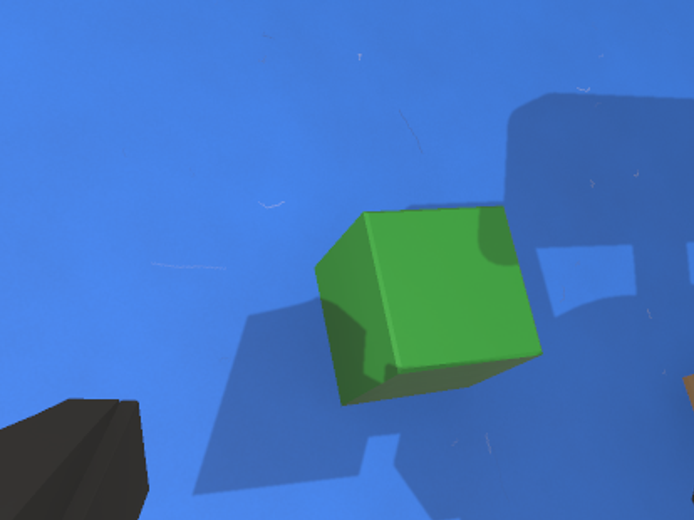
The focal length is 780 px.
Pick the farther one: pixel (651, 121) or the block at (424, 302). Pixel (651, 121) is the more distant one.
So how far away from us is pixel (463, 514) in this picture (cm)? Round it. Looks like 20 centimetres.
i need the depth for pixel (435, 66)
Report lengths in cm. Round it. I'd say 25 centimetres.
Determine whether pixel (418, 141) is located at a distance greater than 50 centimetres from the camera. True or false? False
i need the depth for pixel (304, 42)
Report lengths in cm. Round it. Roughly 23 centimetres from the viewpoint.
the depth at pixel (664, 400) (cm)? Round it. Its depth is about 23 centimetres.
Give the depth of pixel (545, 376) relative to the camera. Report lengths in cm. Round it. Looks like 22 centimetres.
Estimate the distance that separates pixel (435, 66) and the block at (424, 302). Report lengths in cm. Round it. About 10 centimetres.
